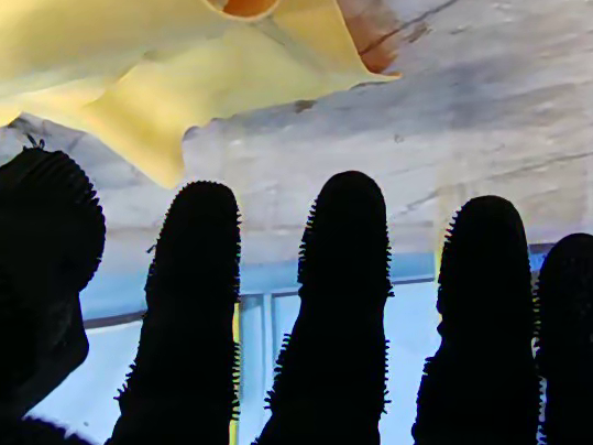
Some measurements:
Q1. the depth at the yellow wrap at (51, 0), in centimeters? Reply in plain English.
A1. The depth is 9.0 centimeters.

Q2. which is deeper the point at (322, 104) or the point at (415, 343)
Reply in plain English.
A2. The point at (415, 343) is further away.

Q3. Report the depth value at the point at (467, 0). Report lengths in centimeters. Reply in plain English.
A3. Estimated at 12.7 centimeters.

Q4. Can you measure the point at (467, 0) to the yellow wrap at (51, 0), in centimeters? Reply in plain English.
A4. About 8.4 centimeters, straight-line.

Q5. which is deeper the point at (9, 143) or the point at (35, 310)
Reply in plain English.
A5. It would be the point at (9, 143).

